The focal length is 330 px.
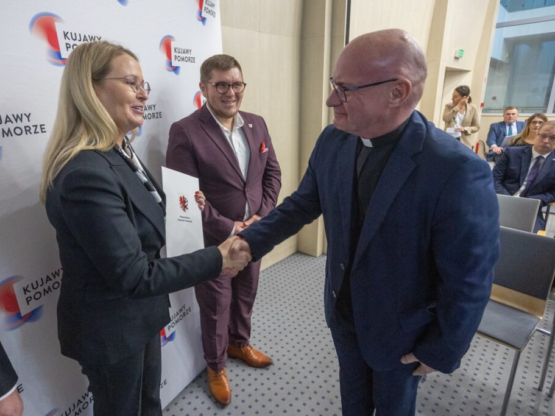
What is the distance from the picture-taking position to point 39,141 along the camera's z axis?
1.27 metres

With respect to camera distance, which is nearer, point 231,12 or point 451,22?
point 231,12

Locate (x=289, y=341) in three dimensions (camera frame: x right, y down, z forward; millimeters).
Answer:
(90, 1052, 2640)

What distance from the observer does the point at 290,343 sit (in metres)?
2.62

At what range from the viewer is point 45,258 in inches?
53.2

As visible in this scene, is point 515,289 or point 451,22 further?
point 451,22

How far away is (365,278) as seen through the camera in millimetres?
1207

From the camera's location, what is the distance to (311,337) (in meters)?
2.68

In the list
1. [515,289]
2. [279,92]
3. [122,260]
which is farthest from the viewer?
[279,92]

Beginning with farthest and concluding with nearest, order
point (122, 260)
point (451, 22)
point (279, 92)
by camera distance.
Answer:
1. point (451, 22)
2. point (279, 92)
3. point (122, 260)

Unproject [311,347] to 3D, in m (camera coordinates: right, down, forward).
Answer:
(0.26, 1.07, 2.58)

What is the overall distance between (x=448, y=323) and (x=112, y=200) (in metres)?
1.14

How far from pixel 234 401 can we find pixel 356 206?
5.24 feet

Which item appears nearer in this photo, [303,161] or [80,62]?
[80,62]

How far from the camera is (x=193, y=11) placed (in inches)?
75.6

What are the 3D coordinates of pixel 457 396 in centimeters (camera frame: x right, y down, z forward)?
(116, 121, 218)

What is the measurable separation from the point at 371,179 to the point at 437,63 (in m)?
5.21

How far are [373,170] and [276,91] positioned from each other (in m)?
2.30

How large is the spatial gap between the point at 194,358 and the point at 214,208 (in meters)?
1.05

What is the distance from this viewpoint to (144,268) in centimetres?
116

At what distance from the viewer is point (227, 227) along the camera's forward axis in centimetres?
197

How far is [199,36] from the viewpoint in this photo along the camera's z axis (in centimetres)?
200

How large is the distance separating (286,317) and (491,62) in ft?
32.9
